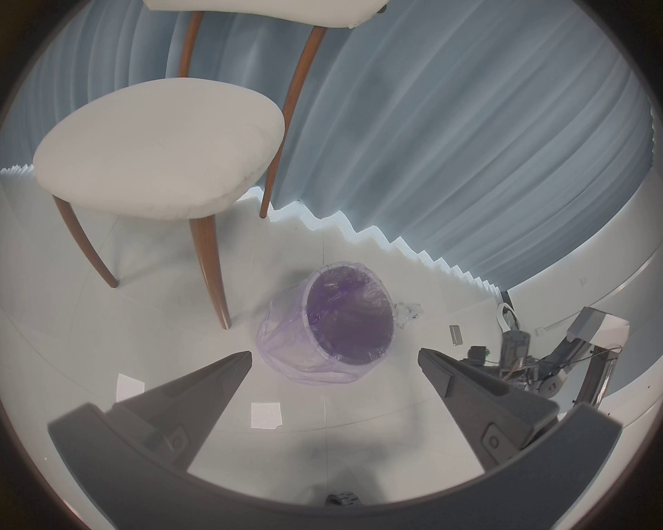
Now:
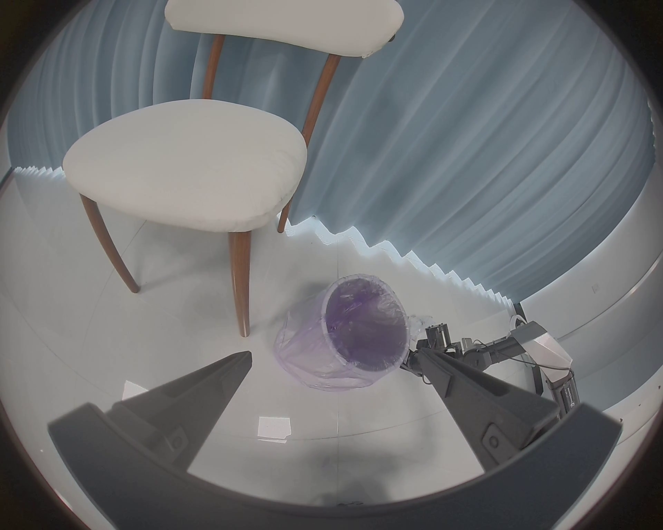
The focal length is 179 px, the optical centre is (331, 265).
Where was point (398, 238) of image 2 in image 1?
[386, 224]
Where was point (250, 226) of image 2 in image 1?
[206, 211]
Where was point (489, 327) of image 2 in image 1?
[475, 314]
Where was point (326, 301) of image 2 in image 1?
[307, 291]
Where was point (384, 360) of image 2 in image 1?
[370, 353]
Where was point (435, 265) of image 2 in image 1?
[424, 252]
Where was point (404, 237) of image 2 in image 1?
[393, 223]
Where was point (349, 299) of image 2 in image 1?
[334, 287]
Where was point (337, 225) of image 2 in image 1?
[323, 209]
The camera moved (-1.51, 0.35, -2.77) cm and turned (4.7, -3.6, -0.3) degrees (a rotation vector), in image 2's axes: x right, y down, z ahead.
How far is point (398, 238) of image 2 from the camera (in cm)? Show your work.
Match in image 1: (386, 224)
Lens distortion: small
Corrected for the turn = (386, 224) rotated by (-4.7, 3.6, 0.3) degrees = (398, 239)
Parallax in y = 239 - 238 = 1 px, too small to triangulate
Depth ~ 92.9 cm
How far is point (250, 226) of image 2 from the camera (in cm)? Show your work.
Match in image 1: (206, 211)
Lens distortion: too large to triangulate
Depth ~ 16.5 cm
